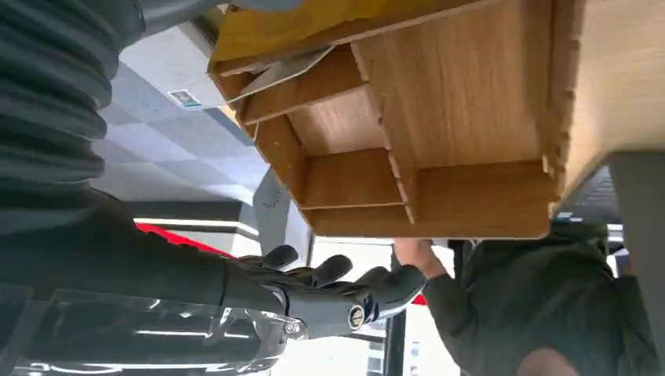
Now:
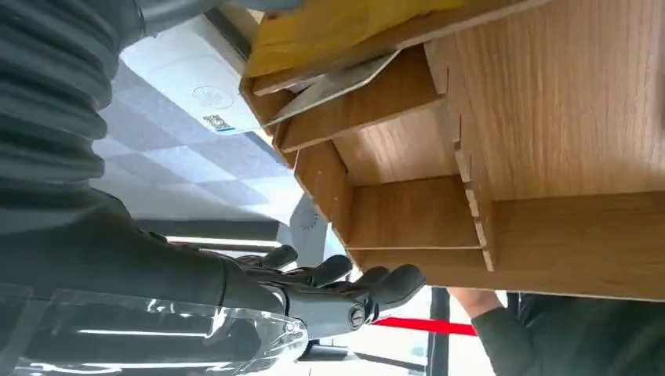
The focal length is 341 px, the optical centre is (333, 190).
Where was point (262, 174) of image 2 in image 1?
[225, 154]
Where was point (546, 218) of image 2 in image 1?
[455, 181]
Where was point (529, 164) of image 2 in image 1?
[443, 138]
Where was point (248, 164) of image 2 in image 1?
[210, 144]
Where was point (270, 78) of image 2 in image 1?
[233, 63]
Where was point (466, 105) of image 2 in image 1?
[390, 89]
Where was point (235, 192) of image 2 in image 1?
[197, 172]
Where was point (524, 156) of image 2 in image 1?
[438, 131]
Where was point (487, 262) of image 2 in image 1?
[409, 216]
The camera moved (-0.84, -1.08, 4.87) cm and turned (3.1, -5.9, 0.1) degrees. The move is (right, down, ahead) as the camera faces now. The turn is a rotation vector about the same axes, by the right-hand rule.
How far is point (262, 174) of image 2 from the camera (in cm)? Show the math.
In image 1: (225, 154)
Lens distortion: small
Without the rotation = (225, 154) rotated by (-3.1, 5.9, -0.1) degrees = (263, 173)
Shift in x = 263 − 262 = 1 px, too small to triangulate
Depth ≈ 219.7 cm
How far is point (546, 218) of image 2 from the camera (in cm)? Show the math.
In image 1: (455, 181)
Lens distortion: small
Without the rotation = (455, 181) rotated by (-3.1, 5.9, -0.1) degrees = (496, 199)
Shift in x = 496 − 546 = -50 px
Pixels from centre = 496 − 333 = 163 px
Depth = (focal length × move right − pixels from centre × move ahead) ÷ shift = (341 × (-0.84) − 163 × 4.87) ÷ (-50) = (-286.44 − 793.81) ÷ (-50) = -1080.25 ÷ (-50) = 21.6 cm
